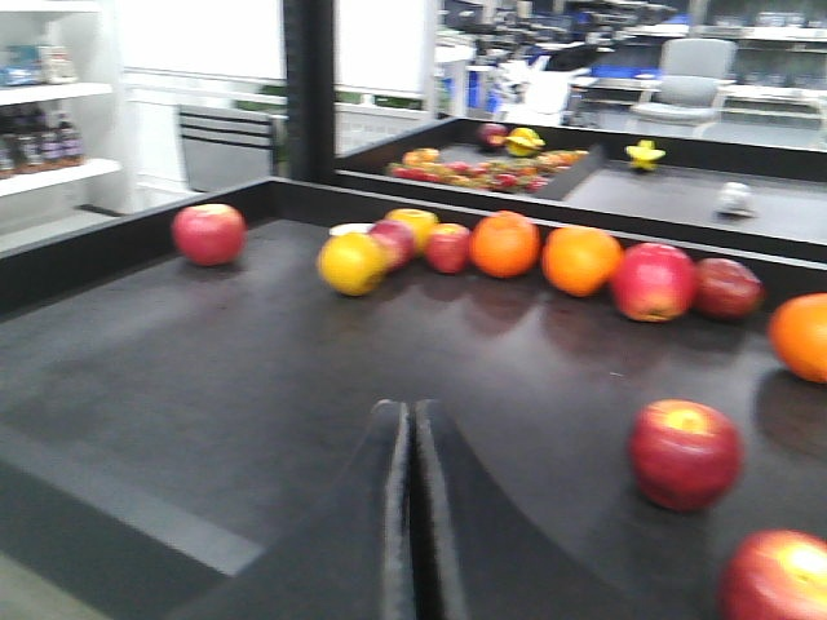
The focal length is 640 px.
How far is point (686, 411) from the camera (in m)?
0.490
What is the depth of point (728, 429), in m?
0.475
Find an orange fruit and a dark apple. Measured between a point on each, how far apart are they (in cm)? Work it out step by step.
Orange fruit: at (796, 332), depth ≈ 65.5 cm
Dark apple: at (685, 444), depth ≈ 46.3 cm
Gap across the image ≈ 20.8 cm
Depth gap = 65.5 - 46.3 = 19.2 cm
Distance = √(gap across the image² + depth gap²) = √(20.8² + 19.2²) = 28.3 cm
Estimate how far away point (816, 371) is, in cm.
64.6
